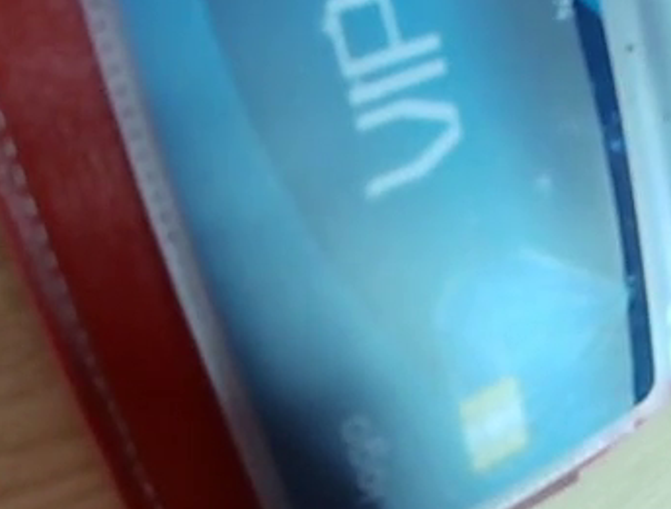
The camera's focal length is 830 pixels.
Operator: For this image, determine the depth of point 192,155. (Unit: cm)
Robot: 7.7cm
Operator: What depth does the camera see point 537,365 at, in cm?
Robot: 10.0cm
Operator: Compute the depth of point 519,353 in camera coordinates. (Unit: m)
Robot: 0.098m
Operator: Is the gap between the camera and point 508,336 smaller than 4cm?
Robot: no
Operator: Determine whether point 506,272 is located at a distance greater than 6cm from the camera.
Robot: yes
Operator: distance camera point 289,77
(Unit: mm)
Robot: 78mm
